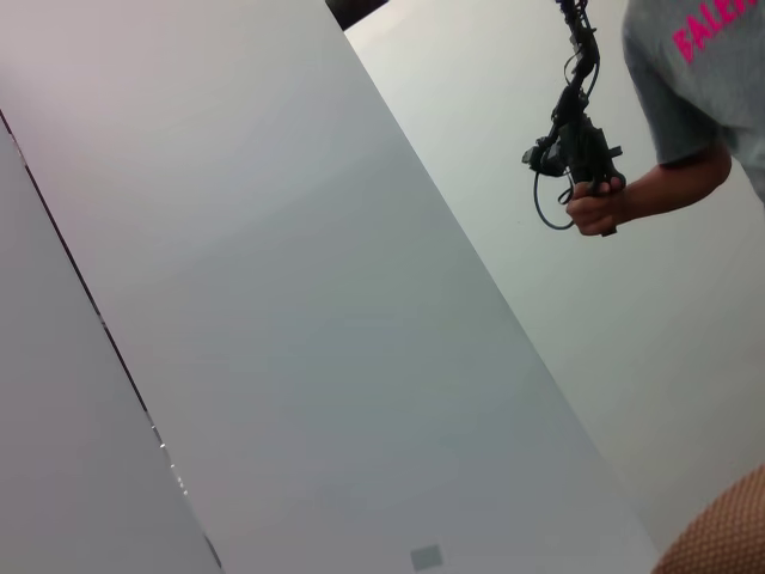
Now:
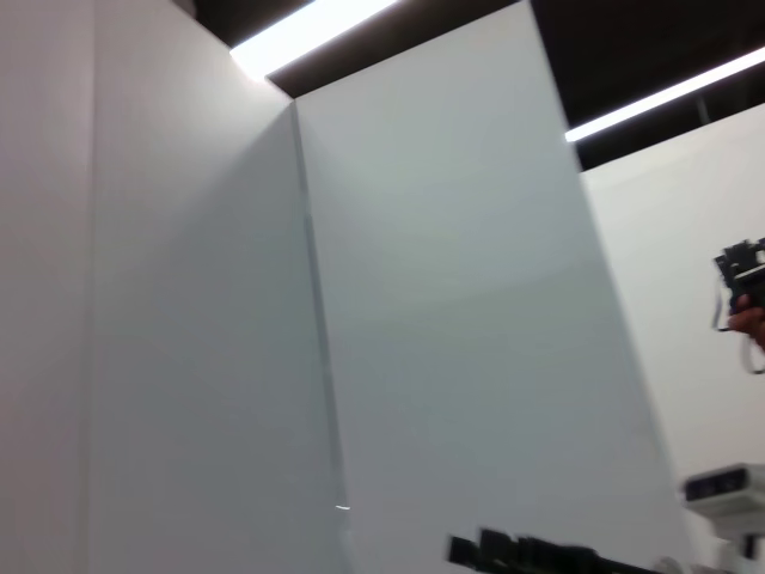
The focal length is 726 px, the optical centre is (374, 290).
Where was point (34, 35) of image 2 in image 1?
out of view
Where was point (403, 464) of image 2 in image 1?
[262, 425]
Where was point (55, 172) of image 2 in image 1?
out of view
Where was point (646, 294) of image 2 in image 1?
[433, 165]
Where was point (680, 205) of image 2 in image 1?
[443, 66]
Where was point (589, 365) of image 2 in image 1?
[433, 260]
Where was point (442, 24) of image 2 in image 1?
out of view
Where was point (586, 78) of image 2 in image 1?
out of view
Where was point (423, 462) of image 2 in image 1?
[284, 416]
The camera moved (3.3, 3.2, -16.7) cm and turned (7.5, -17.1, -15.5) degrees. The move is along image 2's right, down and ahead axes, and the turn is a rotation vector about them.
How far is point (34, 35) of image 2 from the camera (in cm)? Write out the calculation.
Same point in image 1: out of view, so can't triangulate
Depth by eye ≈ 94.8 cm
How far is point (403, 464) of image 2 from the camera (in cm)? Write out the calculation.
Same point in image 1: (262, 425)
Lens distortion: small
Corrected for the turn = (262, 425) rotated by (-7.5, 17.1, 15.5) degrees = (432, 518)
Disparity in y = 518 − 464 = 54 px
Pixels from centre = 518 − 290 = 228 px
Depth = (focal length × move down − pixels from centre × move ahead) / disparity = (726 × 3.2 − 228 × (-16.7)) / 54 = (2323.2 − (-3807.6)) / 54 = 6130.8 / 54 = 113.5 cm
